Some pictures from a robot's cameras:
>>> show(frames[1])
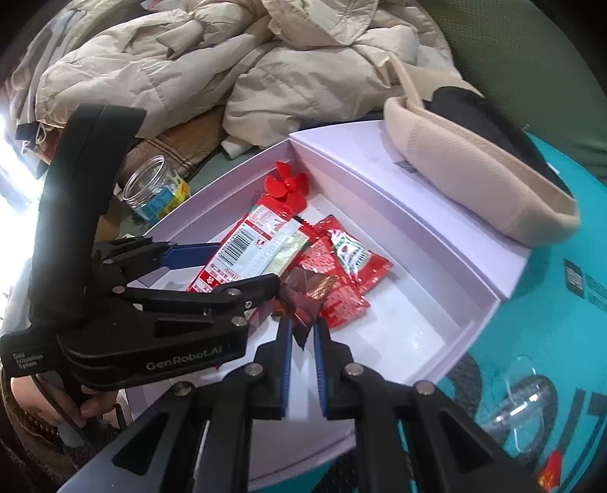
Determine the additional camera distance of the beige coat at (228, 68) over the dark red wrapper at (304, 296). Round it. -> 5 inches
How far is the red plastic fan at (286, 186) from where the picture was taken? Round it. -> 8 inches
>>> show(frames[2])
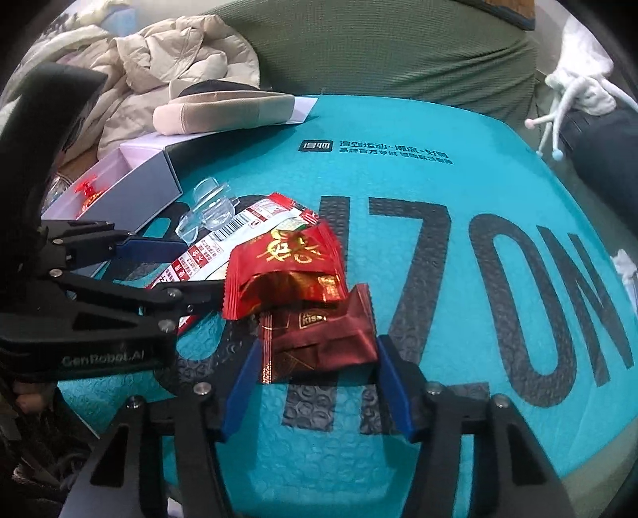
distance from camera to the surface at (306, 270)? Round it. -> 5 inches
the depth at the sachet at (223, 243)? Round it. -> 7 inches
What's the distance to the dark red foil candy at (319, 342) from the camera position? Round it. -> 5 inches
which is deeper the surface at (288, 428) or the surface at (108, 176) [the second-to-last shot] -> The surface at (288, 428)
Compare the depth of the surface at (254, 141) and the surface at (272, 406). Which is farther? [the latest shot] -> The surface at (254, 141)
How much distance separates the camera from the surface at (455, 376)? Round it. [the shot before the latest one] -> 5 inches
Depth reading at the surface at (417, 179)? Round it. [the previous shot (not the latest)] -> 6 inches
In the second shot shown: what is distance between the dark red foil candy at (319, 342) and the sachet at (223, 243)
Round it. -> 4 inches
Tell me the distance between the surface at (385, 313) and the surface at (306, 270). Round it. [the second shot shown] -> 2 inches
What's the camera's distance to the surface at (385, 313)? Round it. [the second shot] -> 5 inches
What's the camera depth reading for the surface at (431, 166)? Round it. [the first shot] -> 5 inches
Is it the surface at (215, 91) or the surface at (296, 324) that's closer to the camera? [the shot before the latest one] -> The surface at (296, 324)
